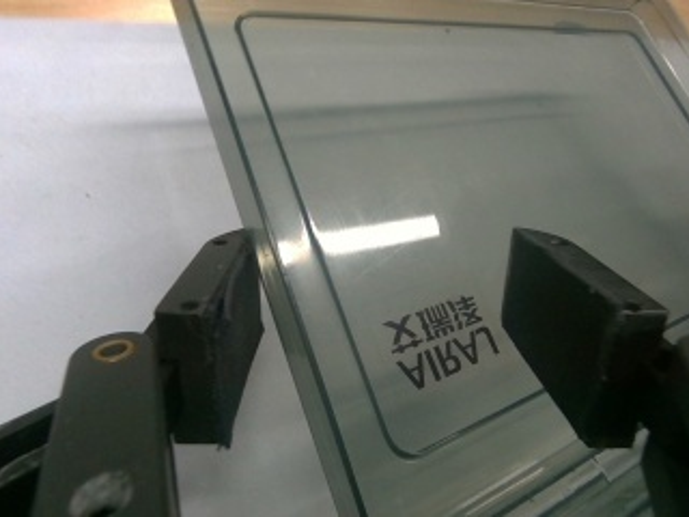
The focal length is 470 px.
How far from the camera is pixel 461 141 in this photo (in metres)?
0.18

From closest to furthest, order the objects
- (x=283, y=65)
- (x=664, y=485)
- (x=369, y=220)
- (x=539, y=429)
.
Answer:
(x=664, y=485) → (x=539, y=429) → (x=369, y=220) → (x=283, y=65)

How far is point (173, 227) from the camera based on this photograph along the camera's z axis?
0.12m

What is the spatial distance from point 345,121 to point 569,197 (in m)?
0.10

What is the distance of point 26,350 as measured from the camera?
0.10 m

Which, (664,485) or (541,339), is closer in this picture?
(664,485)

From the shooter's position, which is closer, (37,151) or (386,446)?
(386,446)

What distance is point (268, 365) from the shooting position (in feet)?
0.32

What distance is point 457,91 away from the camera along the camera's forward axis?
198 mm

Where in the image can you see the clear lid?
(481, 162)

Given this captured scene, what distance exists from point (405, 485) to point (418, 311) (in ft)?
0.15

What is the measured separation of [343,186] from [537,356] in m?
0.08

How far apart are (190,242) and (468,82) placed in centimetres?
14.3

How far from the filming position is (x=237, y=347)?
0.270 feet

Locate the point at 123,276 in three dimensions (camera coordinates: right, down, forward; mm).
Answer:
(-55, 5, 114)

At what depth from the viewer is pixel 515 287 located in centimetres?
9.6

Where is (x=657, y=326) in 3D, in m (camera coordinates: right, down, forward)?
(0.045, 0.010, 0.068)

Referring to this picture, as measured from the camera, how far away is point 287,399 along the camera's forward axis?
9.8cm
